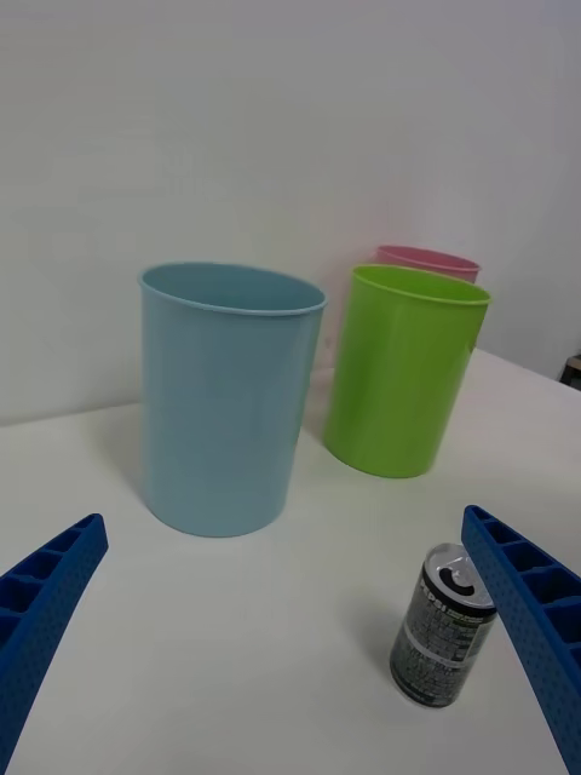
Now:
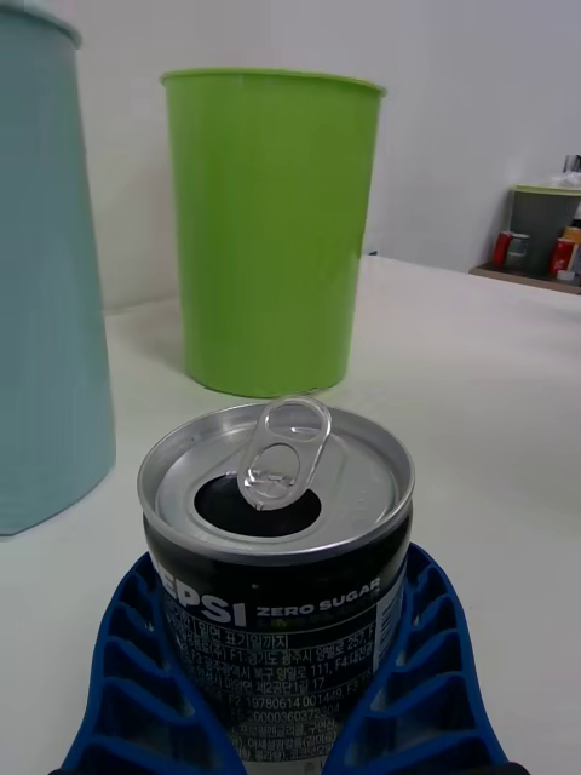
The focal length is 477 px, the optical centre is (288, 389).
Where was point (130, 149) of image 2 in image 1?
[306, 274]
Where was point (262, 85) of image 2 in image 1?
[413, 302]
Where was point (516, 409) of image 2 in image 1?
[550, 519]
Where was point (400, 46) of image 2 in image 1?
[525, 187]
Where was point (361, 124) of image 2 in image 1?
[471, 324]
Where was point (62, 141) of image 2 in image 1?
[312, 352]
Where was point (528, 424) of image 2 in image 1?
[555, 532]
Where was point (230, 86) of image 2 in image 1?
[394, 298]
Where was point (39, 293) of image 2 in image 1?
[286, 422]
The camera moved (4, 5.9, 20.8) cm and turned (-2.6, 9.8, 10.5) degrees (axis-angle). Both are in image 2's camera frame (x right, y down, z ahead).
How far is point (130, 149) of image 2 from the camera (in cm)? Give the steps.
Match in image 1: (306, 274)
Lens distortion: small
Corrected for the turn = (306, 274) rotated by (2.6, -9.8, -10.5) degrees = (200, 256)
Parallax in y = 256 - 149 = 107 px
Pixels from centre = 256 - 389 = -133 px
Depth = (focal length × move down - pixels from centre × move ahead) / parallax = (477 × 5.9 - (-133) × 20.8) / 107 = (2814.3 - (-2766.4)) / 107 = 5580.7 / 107 = 52.2 cm
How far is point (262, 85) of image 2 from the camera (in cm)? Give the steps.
Match in image 1: (413, 302)
Lens distortion: small
Corrected for the turn = (413, 302) rotated by (2.6, -9.8, -10.5) degrees = (311, 268)
Parallax in y = 268 - 85 = 183 px
Pixels from centre = 268 - 389 = -121 px
Depth = (focal length × move down - pixels from centre × move ahead) / parallax = (477 × 5.9 - (-121) × 20.8) / 183 = (2814.3 - (-2516.8)) / 183 = 5331.1 / 183 = 29.1 cm
